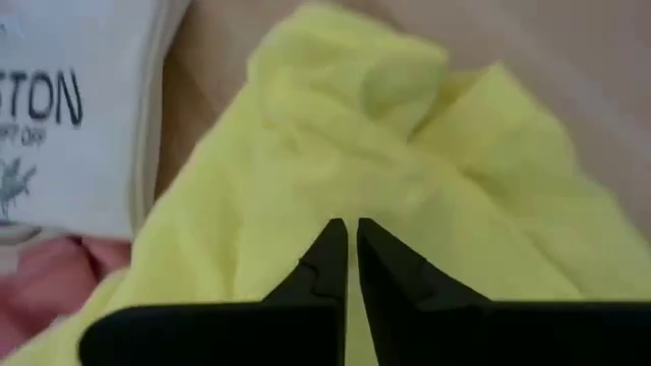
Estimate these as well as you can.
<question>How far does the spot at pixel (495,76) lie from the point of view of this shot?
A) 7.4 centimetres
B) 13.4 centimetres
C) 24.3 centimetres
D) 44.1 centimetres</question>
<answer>B)</answer>
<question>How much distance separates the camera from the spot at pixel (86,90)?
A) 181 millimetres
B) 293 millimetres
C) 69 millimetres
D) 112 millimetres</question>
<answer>A)</answer>
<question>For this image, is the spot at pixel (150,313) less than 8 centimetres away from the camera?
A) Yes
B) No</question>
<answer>A)</answer>
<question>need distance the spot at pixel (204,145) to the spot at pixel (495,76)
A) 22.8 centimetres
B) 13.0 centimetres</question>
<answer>B)</answer>
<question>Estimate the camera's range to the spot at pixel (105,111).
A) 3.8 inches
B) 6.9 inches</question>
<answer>B)</answer>
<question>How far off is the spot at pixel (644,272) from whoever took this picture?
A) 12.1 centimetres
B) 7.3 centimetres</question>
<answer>A)</answer>
